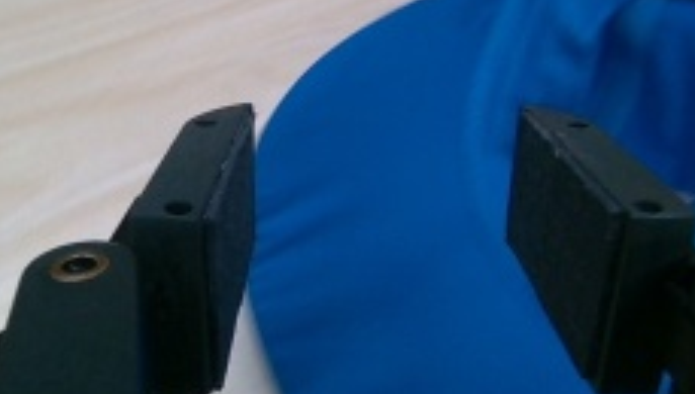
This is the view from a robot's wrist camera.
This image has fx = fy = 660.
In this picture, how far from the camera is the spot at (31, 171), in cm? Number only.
21.4
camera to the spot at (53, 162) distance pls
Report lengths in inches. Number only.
8.5
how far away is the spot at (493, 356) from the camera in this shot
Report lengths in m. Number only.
0.172
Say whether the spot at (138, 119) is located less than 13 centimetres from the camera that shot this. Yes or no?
No.
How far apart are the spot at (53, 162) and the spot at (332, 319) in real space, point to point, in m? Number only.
0.111
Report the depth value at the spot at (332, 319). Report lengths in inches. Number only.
6.8
